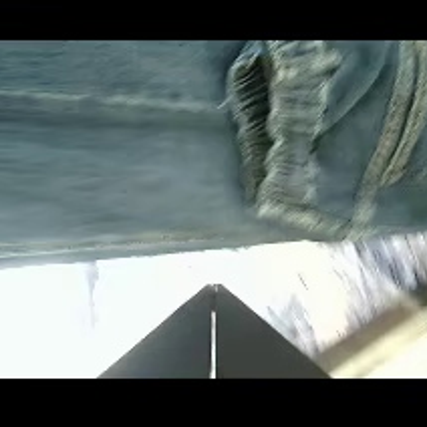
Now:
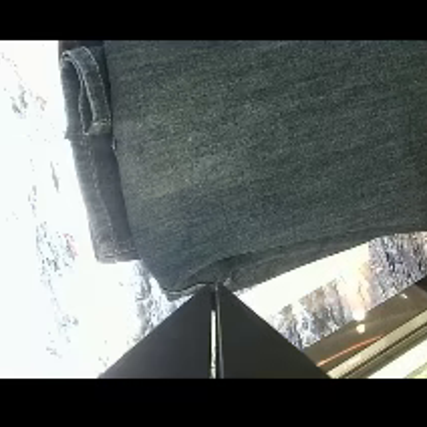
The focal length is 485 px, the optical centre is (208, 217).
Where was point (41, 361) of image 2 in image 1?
out of view
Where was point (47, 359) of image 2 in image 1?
out of view
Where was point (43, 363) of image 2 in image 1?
out of view
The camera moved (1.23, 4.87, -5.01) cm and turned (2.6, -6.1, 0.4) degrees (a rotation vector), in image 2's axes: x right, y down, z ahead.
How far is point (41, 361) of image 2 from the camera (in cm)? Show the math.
In image 1: out of view, so can't triangulate
Depth by eye ≈ 40.5 cm
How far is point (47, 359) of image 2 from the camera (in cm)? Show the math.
In image 1: out of view, so can't triangulate
Depth by eye ≈ 40.7 cm
